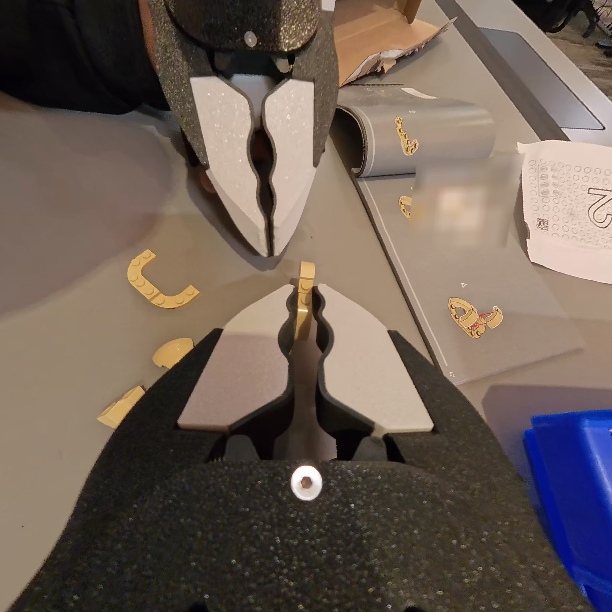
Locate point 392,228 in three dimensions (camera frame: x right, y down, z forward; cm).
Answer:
(7.1, -6.5, 21.3)

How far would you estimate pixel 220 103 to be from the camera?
13.0 cm

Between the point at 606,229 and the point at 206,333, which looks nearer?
the point at 206,333

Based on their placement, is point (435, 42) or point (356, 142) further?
point (435, 42)

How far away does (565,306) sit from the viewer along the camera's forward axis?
211mm

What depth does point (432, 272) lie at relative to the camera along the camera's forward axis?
0.201 m

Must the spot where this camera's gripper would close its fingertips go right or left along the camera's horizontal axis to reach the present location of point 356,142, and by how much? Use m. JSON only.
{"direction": "right", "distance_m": 0.050}

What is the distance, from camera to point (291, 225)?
0.156m

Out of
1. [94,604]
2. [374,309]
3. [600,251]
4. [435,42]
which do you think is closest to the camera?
[94,604]

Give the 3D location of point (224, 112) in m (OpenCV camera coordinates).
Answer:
(-0.042, -0.099, 0.132)

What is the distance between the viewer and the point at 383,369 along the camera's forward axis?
0.079 meters

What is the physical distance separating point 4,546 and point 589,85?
77.1 centimetres

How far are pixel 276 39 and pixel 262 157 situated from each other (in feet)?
0.259

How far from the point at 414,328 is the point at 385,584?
0.161m

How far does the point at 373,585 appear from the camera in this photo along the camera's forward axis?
38 millimetres

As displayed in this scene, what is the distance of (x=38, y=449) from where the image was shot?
0.407 feet

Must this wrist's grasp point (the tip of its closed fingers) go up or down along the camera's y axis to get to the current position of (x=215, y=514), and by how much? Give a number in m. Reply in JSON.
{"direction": "down", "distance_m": 0.046}

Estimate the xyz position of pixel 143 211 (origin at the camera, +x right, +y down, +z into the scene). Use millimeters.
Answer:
(-119, -69, 188)

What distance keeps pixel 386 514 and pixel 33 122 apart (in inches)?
13.28

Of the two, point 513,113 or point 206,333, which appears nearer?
point 206,333

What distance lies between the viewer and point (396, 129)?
0.207 meters

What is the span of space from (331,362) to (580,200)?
0.333m

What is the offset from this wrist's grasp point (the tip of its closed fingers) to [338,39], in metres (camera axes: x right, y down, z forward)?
(0.043, -0.337, 0.189)

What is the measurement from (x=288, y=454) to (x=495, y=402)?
0.454ft

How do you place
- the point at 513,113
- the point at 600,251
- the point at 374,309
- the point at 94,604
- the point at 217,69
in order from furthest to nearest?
the point at 513,113 > the point at 600,251 > the point at 374,309 > the point at 217,69 > the point at 94,604

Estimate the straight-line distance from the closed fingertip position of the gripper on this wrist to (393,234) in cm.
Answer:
11.0

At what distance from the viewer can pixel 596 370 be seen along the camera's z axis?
19.0 cm
